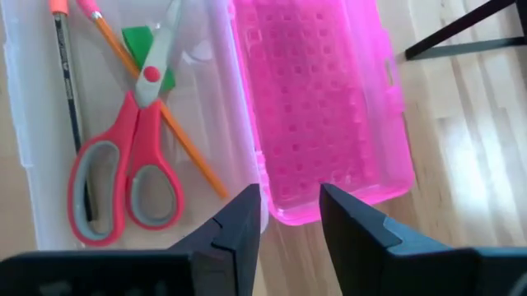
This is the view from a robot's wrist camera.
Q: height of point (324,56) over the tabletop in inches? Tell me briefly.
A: Point (324,56) is 0.0 in above the tabletop.
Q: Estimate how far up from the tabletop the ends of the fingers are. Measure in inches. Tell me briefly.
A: The tool tip's height over the tabletop is 4.5 in.
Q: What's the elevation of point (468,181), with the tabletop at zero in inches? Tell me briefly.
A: Point (468,181) is 0.0 in above the tabletop.
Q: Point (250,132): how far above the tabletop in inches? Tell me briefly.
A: Relative to the tabletop, the height of point (250,132) is 1.1 in.
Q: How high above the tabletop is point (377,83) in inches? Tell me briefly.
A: Measured up from the tabletop, point (377,83) is at 0.6 in.
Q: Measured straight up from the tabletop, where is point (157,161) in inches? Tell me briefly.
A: Point (157,161) is 0.9 in above the tabletop.
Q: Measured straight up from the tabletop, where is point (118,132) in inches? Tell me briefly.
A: Point (118,132) is 0.9 in above the tabletop.
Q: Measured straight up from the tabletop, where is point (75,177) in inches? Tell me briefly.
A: Point (75,177) is 0.7 in above the tabletop.
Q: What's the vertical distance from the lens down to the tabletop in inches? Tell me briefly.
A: The camera is 8.5 in above the tabletop.
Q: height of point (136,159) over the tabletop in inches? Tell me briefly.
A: Relative to the tabletop, the height of point (136,159) is 0.8 in.
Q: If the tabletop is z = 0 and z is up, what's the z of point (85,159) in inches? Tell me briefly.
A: Point (85,159) is 0.7 in above the tabletop.
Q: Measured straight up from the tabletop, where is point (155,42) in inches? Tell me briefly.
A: Relative to the tabletop, the height of point (155,42) is 0.7 in.
